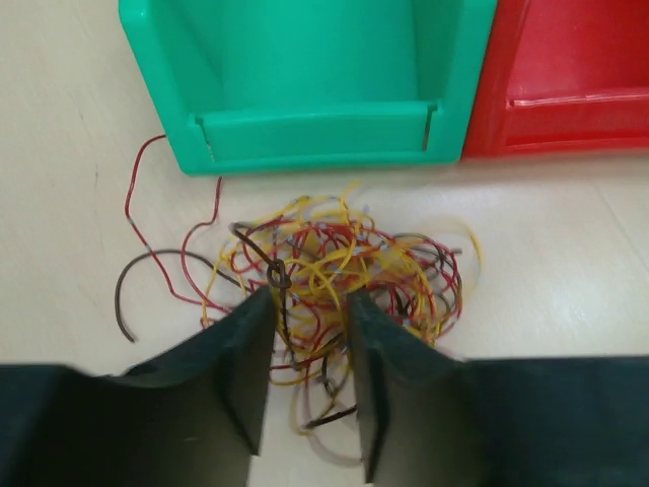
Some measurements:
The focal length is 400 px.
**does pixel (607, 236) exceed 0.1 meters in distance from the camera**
Yes.

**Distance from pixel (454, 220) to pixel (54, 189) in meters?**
0.206 meters.

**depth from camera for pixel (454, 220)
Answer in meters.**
0.198 meters.

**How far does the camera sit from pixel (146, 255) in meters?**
0.200 meters.

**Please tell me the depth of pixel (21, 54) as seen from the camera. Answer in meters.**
0.209 meters.

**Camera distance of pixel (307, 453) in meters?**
0.193 meters.

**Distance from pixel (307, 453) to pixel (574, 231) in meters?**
0.171 meters.

